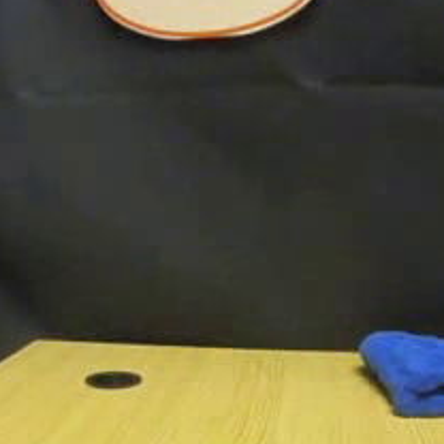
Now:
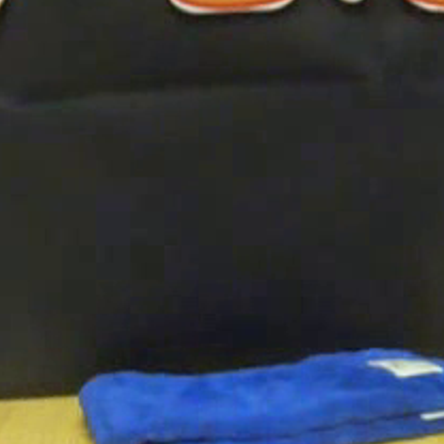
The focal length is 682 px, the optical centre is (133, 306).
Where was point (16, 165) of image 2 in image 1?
[324, 140]
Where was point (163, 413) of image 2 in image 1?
out of view
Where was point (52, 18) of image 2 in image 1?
[355, 13]
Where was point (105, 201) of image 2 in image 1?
[401, 180]
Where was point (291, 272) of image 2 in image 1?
out of view
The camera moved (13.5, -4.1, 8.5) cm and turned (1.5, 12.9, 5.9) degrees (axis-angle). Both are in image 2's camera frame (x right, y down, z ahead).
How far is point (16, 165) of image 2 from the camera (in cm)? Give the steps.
Match in image 1: (324, 140)
Lens distortion: too large to triangulate
Depth by eye: about 63.0 cm
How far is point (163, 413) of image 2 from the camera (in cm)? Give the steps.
Match in image 1: out of view, so can't triangulate
Depth by eye: about 52.0 cm
